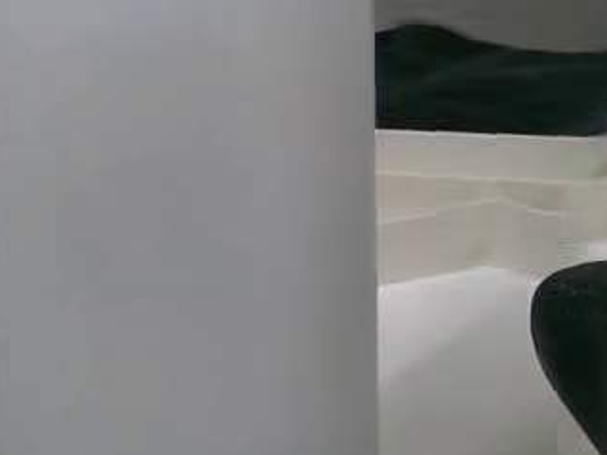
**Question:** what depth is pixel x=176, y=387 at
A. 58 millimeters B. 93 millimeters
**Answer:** A

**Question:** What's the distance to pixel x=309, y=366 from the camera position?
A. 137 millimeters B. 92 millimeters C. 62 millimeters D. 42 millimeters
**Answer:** C

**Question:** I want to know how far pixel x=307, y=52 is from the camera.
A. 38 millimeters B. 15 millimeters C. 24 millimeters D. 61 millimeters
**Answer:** D

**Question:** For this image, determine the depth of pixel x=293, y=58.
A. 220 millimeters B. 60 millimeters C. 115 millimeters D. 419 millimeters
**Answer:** B

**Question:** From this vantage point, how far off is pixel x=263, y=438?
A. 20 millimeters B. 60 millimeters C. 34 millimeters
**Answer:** B

